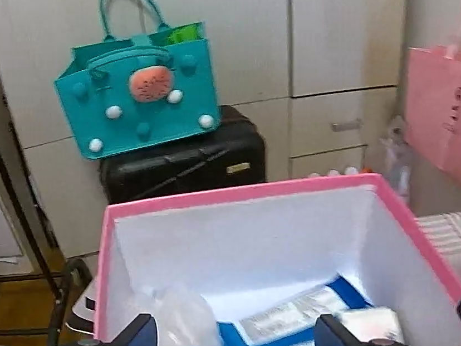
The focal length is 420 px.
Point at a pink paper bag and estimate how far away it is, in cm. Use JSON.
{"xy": [457, 116], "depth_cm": 77.3}
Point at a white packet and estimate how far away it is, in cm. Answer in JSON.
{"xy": [374, 322], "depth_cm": 28.2}
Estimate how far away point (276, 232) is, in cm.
31.6
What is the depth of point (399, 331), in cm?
28.1
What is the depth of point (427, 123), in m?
0.882
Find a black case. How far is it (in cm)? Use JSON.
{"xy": [185, 160], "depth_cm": 82.1}
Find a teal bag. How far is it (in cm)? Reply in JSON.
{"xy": [137, 105], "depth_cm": 75.6}
